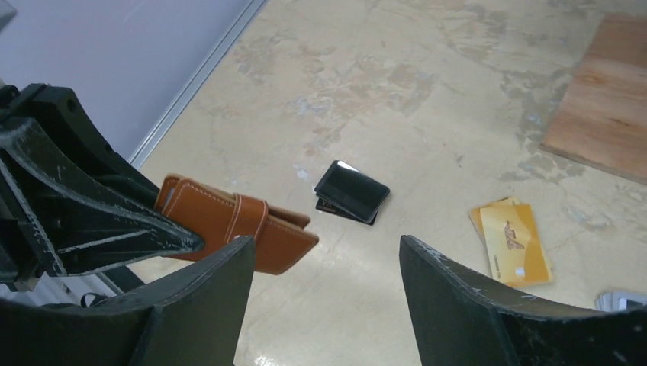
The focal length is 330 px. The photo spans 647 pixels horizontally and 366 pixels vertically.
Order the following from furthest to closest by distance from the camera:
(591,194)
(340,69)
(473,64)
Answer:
1. (340,69)
2. (473,64)
3. (591,194)

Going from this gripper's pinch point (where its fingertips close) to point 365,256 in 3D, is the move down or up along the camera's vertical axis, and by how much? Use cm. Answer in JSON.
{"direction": "down", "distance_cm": 6.1}

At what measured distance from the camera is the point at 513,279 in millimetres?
351

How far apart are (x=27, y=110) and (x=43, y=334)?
185mm

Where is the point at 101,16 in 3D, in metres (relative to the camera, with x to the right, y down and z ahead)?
(-0.367, -0.275, 0.525)

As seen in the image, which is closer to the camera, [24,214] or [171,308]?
[171,308]

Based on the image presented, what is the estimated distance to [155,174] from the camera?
56.9 centimetres

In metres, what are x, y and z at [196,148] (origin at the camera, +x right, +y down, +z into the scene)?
(-0.228, -0.067, 0.565)

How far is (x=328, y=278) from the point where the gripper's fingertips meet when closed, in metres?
0.285

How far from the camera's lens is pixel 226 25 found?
72.1 centimetres

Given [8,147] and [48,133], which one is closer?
[8,147]

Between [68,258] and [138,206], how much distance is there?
0.171ft

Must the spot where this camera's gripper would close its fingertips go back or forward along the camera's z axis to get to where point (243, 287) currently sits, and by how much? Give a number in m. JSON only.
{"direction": "back", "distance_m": 0.022}

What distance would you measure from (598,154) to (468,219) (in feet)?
0.535

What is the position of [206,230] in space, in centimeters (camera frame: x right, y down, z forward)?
(-8.3, 2.9, 22.3)

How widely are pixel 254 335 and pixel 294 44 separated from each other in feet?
1.579

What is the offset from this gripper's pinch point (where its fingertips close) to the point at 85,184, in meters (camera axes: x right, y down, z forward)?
(-0.132, -0.028, 0.031)

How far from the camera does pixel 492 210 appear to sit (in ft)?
1.255

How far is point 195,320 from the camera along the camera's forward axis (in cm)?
8.2

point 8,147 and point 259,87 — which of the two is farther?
point 259,87

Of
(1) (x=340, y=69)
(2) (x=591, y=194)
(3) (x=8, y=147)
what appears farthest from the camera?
(1) (x=340, y=69)

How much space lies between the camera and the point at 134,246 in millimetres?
217

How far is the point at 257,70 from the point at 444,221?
41.6 cm

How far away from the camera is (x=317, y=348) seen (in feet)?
1.282

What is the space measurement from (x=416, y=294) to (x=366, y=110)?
413 millimetres

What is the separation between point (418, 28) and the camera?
1.748ft

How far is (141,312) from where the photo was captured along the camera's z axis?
6.0cm
